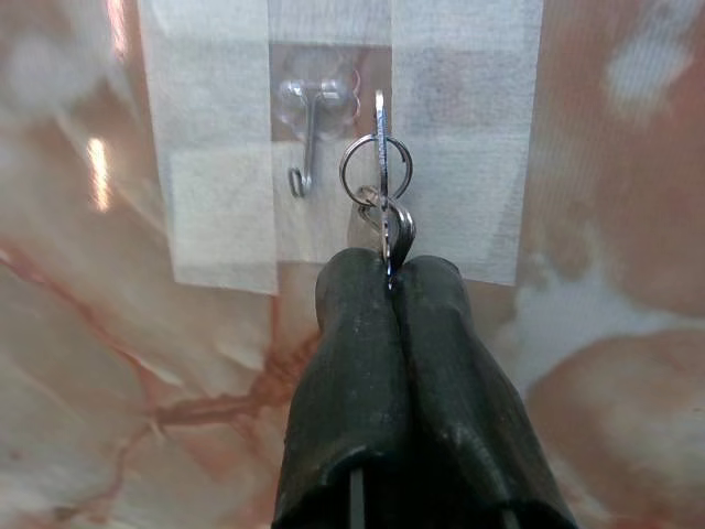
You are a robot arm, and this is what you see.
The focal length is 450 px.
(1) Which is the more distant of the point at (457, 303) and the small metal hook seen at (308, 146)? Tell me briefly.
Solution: The small metal hook seen at (308, 146) is deeper.
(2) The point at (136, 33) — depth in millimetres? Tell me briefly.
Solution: About 110 millimeters.
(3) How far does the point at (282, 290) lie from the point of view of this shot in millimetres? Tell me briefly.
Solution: I'd estimate 131 millimeters.
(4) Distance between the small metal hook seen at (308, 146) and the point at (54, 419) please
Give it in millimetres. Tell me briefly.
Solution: They're about 144 millimeters apart.
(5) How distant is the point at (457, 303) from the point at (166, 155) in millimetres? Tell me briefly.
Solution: About 86 millimeters, straight-line.
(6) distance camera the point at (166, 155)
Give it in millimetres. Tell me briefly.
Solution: Approximately 120 millimeters.
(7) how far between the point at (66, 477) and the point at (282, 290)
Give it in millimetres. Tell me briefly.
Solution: Just about 131 millimeters.
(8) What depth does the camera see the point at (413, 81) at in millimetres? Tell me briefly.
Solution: About 105 millimeters.
